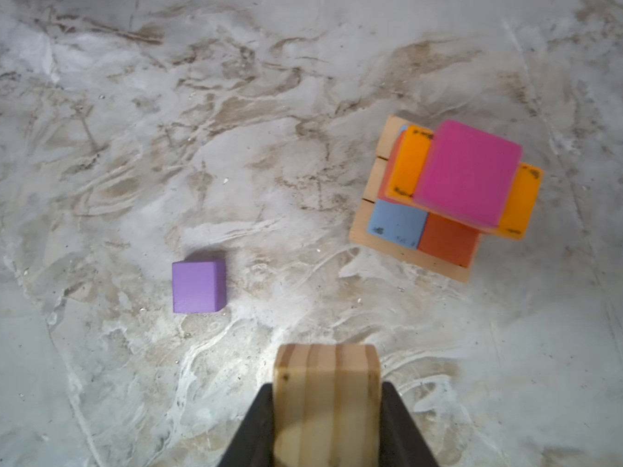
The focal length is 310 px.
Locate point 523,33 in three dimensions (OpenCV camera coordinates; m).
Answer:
(0.136, -0.120, 0.187)

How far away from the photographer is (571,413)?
19.0cm

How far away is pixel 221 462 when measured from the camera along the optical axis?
2.68 inches

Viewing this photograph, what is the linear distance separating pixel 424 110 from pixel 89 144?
0.228 metres

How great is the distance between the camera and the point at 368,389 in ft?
0.266

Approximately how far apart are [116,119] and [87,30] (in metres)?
0.062

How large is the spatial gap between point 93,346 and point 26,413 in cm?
6.7

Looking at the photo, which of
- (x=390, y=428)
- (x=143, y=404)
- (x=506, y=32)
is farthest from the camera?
(x=143, y=404)

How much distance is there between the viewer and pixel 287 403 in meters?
0.083

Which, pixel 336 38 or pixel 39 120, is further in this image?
pixel 39 120

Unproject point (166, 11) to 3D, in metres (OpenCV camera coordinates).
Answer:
(-0.098, -0.143, 0.213)

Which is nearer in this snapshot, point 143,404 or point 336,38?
point 336,38

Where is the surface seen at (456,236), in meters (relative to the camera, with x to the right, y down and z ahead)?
(0.080, 0.001, 0.166)

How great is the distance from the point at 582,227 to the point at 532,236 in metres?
0.031

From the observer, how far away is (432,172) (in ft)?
0.367

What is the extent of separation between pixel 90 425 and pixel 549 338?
310 millimetres

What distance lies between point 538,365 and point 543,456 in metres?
0.054

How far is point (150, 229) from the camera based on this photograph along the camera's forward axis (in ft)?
0.716

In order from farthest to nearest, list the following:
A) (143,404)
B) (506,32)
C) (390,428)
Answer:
1. (143,404)
2. (506,32)
3. (390,428)

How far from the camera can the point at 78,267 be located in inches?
8.86

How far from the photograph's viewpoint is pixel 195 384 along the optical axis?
8.56 inches

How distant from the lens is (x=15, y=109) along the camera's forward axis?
22.7 centimetres
